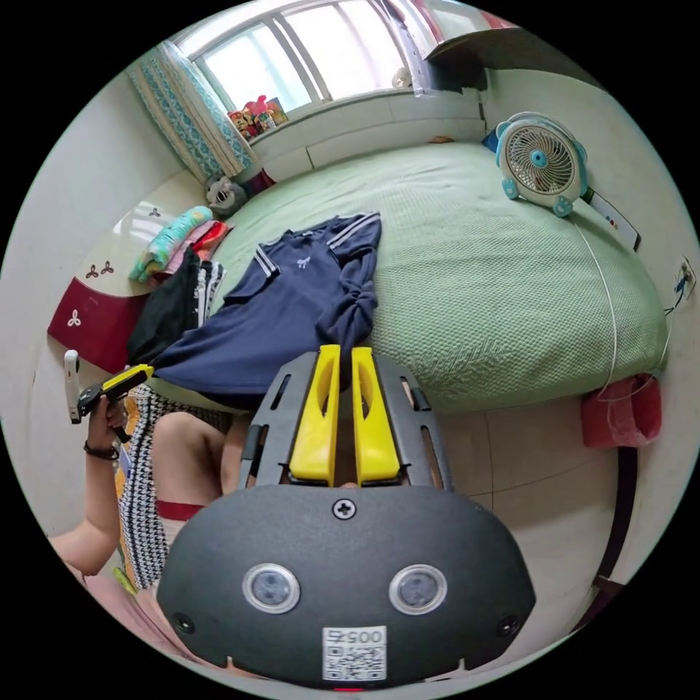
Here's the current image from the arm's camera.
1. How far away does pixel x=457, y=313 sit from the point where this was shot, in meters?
0.321 meters
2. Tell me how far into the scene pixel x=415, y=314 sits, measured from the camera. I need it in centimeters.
34.7 centimeters
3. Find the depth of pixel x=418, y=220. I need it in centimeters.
46.0 centimeters
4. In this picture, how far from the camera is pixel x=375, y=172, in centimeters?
79.8 centimeters
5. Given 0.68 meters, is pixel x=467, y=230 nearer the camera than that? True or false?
true
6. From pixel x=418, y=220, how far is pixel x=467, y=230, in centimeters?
13.4 centimeters
